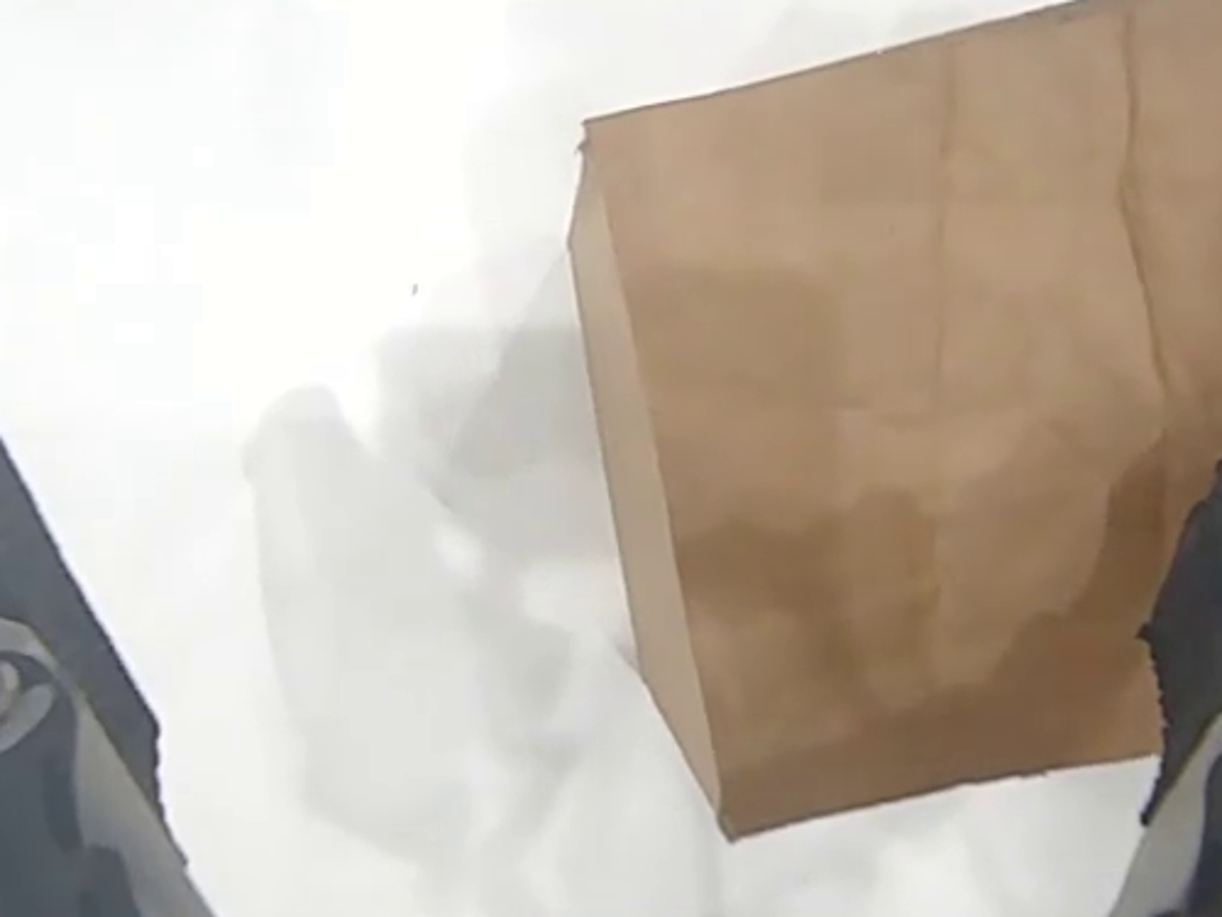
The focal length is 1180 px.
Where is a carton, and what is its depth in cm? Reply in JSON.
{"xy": [966, 394], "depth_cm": 12.9}
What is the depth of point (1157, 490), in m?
0.128
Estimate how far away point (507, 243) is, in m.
0.207
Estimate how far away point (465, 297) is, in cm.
20.6
